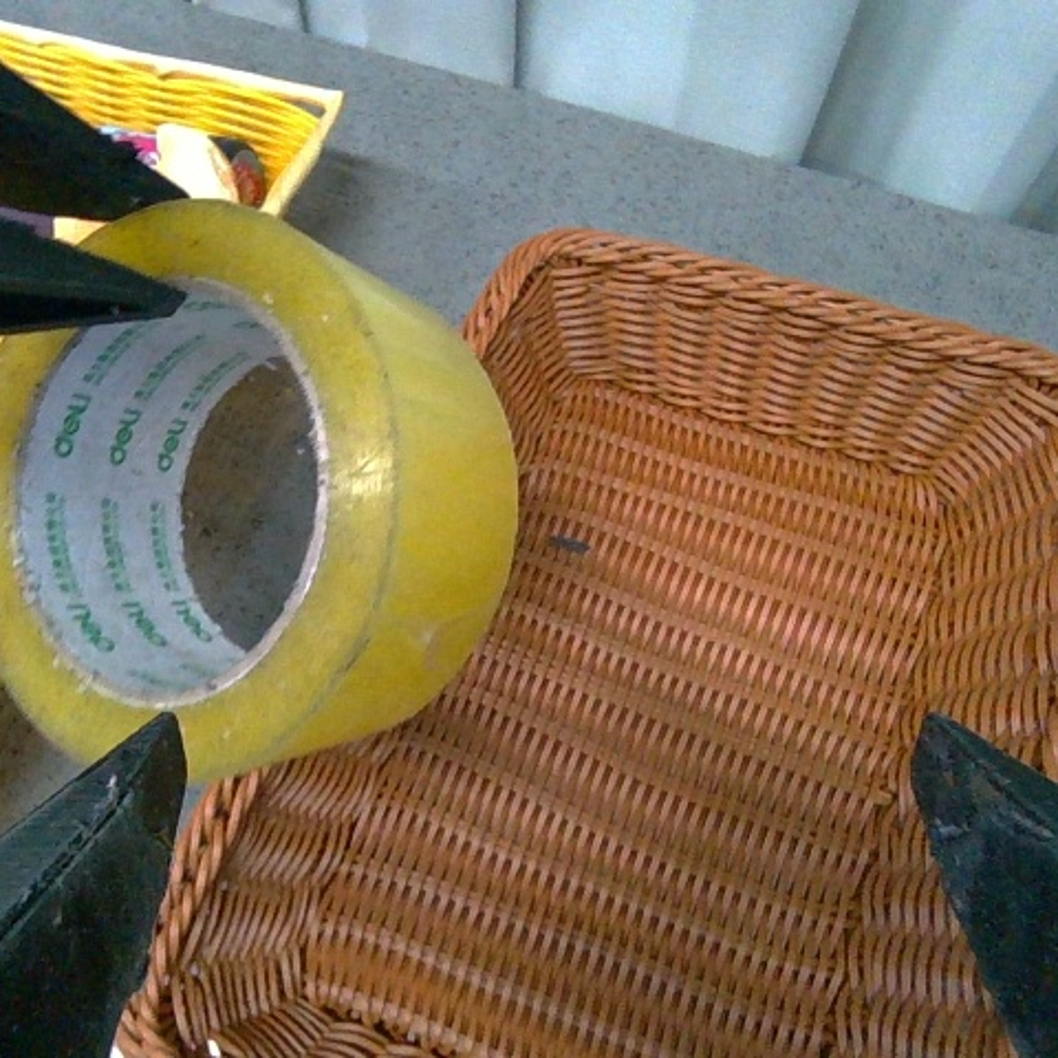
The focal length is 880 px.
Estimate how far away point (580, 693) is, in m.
0.33
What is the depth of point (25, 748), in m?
0.34
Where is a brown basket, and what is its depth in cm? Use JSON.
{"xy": [823, 516], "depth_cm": 35.8}
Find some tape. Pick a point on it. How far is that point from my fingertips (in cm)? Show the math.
Where the fingertips would meet: at (528, 737), depth: about 10.0 cm
Tape: at (157, 516), depth: about 21.4 cm
Forward = object depth - fingertip depth = 21.4 - 10.0 = 11.4 cm
Right of the fingertips: about -8.2 cm
Down from the fingertips: about -2.8 cm
Straight-line distance = sqrt(forward^2 + right^2 + down^2) = sqrt(11.4^2 + (-8.2)^2 + (-2.8)^2) = 14.3 cm
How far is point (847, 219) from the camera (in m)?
0.46
